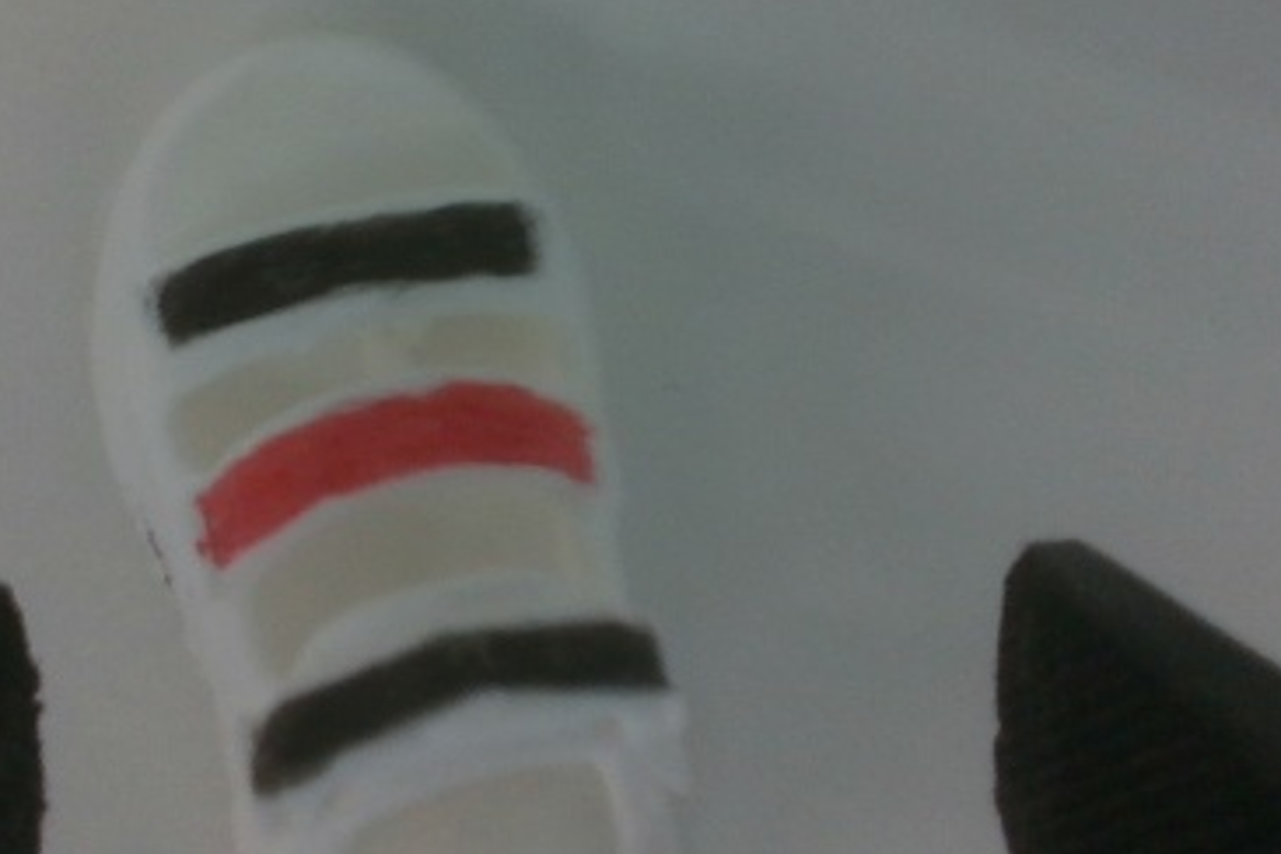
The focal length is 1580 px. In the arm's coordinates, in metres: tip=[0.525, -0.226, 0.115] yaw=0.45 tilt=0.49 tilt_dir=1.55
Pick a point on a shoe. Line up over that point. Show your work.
Shoe: pixel (379, 516)
Spot straight below the gripper: (442, 622)
Error right in the picture ≈ -0.004 m
Error up in the picture ≈ 0.010 m
Picture right, in the arm's axes = (cos(yaw), sin(yaw)) = (cos(0.45), sin(0.45)) = (0.900, 0.435)
Picture up, in the arm's axes = (-sin(yaw), cos(yaw)) = (-0.435, 0.900)
Move = error right × picture right + error up × picture up = -0.004 × (0.900, 0.435) + 0.010 × (-0.435, 0.900) = (-0.008, 0.007) m
Goal = tip + move = (0.525, -0.226) + (-0.008, 0.007) = (0.517, -0.219) m
Length of the move = √((-0.008)² + 0.007²) = 0.011 m
Lined up to begin with (within 0.02 m)? 0.011 < 0.02, so yes
